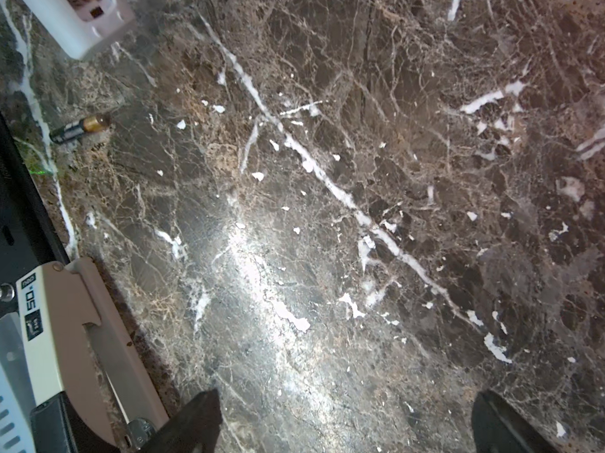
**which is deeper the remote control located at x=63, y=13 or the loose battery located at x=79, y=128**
loose battery

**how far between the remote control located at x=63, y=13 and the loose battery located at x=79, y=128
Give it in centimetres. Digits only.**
8.5

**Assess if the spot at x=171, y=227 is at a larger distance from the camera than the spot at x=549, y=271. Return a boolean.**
True

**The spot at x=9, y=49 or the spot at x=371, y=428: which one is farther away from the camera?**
spot at x=9, y=49

